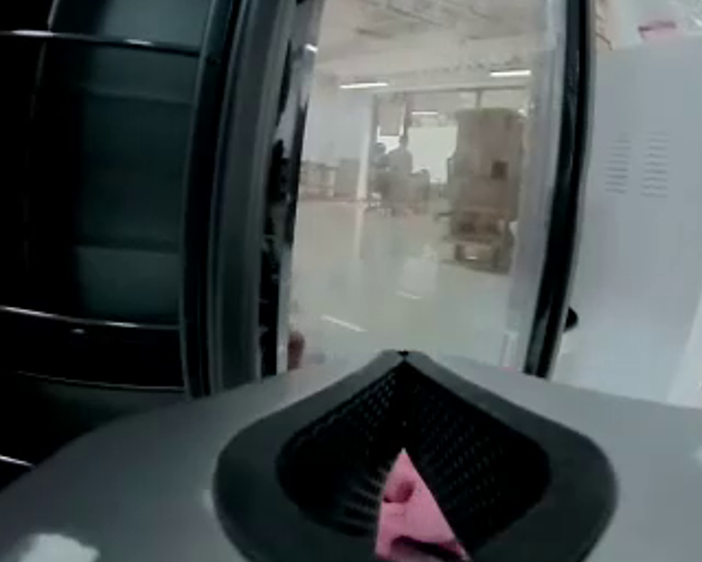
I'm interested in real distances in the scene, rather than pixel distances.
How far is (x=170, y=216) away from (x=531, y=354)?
512mm

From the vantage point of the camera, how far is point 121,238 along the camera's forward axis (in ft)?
1.46

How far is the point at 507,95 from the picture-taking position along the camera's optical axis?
0.866ft

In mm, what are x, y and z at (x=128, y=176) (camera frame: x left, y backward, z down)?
(317, -417, -128)

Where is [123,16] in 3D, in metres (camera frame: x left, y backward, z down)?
(0.342, -0.334, -0.341)

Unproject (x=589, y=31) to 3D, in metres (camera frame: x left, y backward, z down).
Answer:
(-0.268, -0.243, -0.271)

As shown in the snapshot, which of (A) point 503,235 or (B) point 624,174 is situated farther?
(B) point 624,174

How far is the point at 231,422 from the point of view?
7.8cm

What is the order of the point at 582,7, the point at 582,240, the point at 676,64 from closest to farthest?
the point at 582,7 < the point at 676,64 < the point at 582,240

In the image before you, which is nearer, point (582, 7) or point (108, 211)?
point (582, 7)

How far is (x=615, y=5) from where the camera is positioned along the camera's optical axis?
1.296 feet

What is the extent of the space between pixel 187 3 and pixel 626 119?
0.76 metres

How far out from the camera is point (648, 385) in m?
0.48

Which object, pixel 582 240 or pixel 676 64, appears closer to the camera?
pixel 676 64

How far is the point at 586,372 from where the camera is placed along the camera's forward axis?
591mm

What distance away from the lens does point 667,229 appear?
16.01 inches

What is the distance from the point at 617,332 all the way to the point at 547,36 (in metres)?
0.55

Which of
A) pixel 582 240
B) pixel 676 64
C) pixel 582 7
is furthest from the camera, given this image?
pixel 582 240

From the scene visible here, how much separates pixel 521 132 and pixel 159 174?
470mm

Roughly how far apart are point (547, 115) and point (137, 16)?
56.0 centimetres

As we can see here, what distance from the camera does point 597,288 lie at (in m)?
0.55

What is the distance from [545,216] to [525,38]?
0.19 meters

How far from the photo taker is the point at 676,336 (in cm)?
42.5
